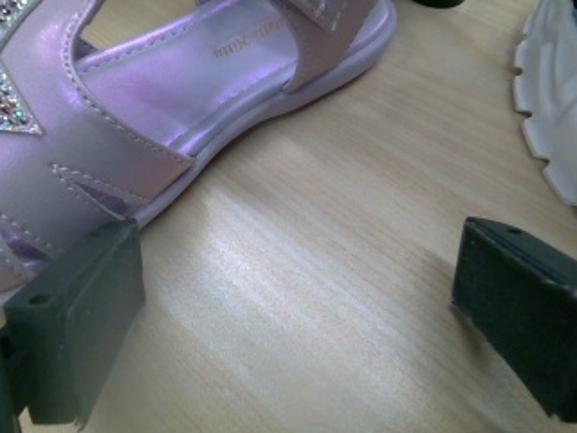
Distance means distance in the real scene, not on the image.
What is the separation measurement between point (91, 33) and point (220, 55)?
6.8cm

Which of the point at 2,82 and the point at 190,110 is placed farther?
the point at 190,110

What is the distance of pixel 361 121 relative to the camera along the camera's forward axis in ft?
0.433

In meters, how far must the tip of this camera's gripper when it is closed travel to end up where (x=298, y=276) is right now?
0.012

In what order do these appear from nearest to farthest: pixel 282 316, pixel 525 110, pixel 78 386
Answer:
pixel 78 386 < pixel 282 316 < pixel 525 110

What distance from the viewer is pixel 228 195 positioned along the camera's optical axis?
0.116m

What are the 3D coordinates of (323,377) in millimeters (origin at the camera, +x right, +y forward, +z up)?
(8, 94, -39)

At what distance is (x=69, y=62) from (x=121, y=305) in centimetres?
5.2

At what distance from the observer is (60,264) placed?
0.217 ft

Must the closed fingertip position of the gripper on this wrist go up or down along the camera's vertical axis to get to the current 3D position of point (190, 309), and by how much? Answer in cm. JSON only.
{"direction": "down", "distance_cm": 1.8}

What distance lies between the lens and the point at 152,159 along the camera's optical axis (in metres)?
0.095

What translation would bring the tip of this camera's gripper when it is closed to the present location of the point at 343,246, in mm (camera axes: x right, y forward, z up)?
(13, -2, -2)

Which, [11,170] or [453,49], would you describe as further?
[453,49]

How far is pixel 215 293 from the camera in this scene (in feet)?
0.336

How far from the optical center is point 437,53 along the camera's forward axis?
14.9 cm

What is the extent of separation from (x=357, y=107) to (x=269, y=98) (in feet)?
0.106

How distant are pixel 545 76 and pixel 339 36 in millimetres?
67

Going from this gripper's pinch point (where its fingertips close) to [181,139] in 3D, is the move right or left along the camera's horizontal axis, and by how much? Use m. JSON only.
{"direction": "left", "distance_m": 0.032}

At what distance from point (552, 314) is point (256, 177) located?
0.262ft

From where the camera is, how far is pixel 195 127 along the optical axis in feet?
0.368

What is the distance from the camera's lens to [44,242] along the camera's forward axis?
8.5 centimetres

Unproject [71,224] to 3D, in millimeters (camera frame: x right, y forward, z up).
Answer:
(-47, 82, -2)

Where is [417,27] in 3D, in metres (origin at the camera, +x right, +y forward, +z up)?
(0.050, 0.156, 0.074)

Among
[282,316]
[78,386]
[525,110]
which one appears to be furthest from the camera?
[525,110]

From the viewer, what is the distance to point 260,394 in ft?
0.301

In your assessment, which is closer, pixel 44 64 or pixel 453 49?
pixel 44 64

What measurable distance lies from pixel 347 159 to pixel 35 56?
8.6cm
